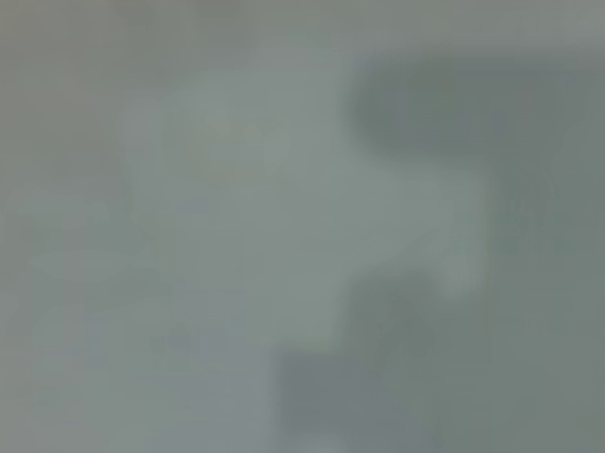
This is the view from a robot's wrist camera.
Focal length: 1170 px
**camera to the point at (573,429) distance pls**
34.3cm

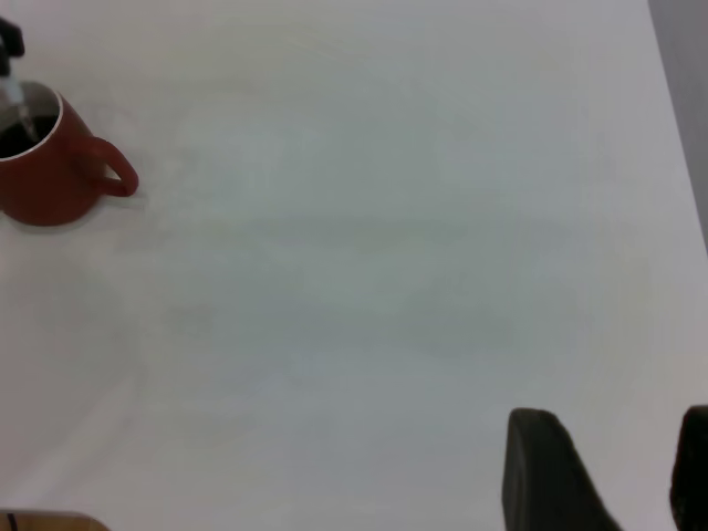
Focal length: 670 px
**camera to the point at (437,199) distance pls**
57.0cm

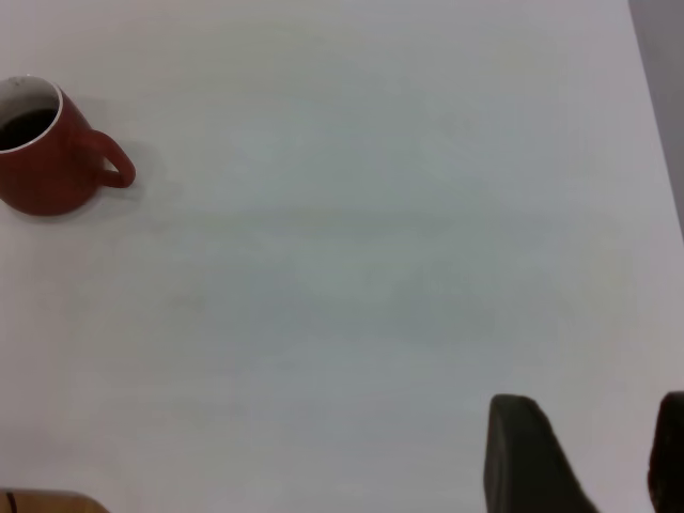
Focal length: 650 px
**camera to the point at (151,483) distance pls**
46.0cm

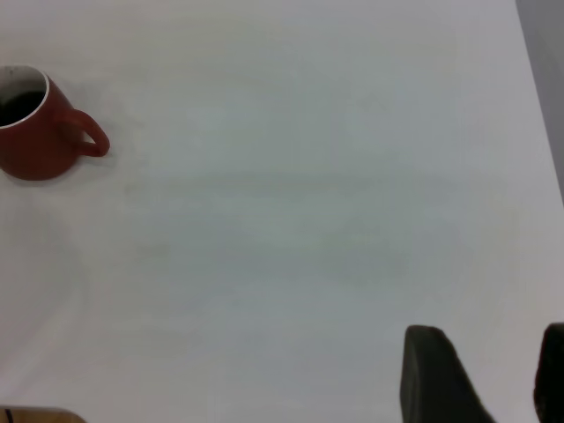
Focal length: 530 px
**camera to the point at (482,218) distance pls**
53.3cm

